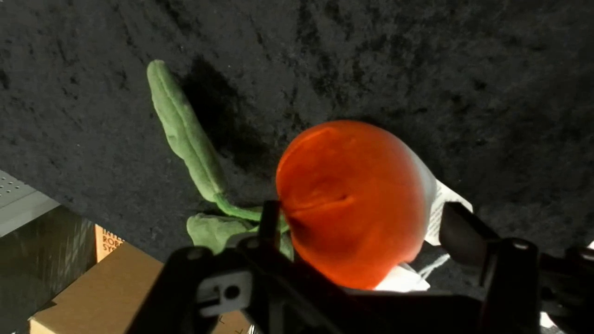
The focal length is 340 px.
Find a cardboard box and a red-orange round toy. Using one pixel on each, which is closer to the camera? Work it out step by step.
Cardboard box: at (102, 297), depth ≈ 65.8 cm
Red-orange round toy: at (348, 185), depth ≈ 14.4 cm
Compare the depths: 14.4 < 65.8
Closer to the camera: red-orange round toy
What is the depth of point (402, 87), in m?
0.184
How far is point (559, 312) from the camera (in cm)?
11.4
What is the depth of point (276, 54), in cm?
19.7
